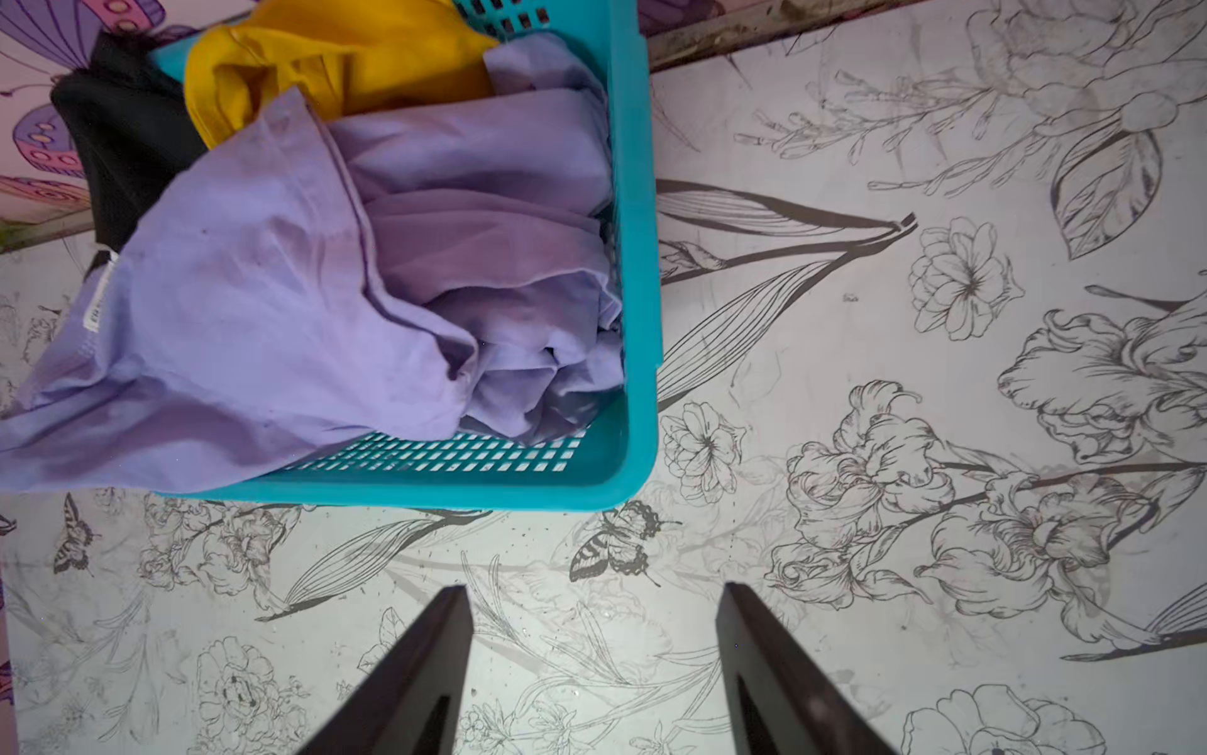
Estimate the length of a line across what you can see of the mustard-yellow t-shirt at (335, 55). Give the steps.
Physical span ≈ 13.9 cm
Edge pixels: (184, 83), (473, 30)
Span in pixels = √((473 - 184)² + (83 - 30)²) = 294 px
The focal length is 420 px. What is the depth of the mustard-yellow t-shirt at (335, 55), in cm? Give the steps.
Distance = focal length × physical span / span in pixels = 420 × 13.9 / 294 = 19.9 cm
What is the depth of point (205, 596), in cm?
41.4
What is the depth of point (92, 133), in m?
0.260
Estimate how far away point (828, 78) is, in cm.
26.2
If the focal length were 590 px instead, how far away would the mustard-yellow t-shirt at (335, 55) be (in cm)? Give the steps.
Distance = focal length × physical span / span in pixels = 590 × 13.9 / 294 = 27.9 cm
